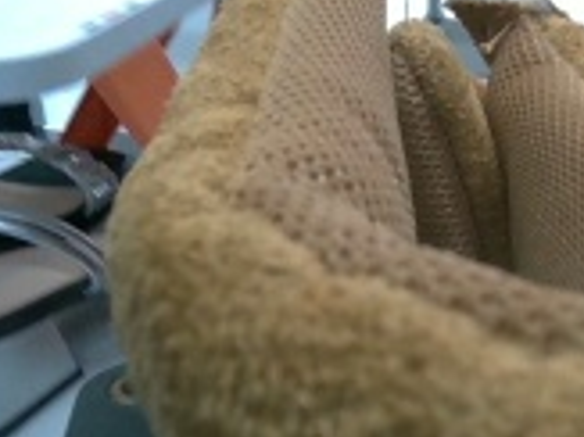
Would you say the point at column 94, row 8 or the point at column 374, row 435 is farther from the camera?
point at column 94, row 8
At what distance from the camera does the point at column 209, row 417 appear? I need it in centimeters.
5.4
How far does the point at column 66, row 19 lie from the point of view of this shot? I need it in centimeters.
25.6
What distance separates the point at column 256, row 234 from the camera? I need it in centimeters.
5.7
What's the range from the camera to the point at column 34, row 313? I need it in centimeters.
32.3
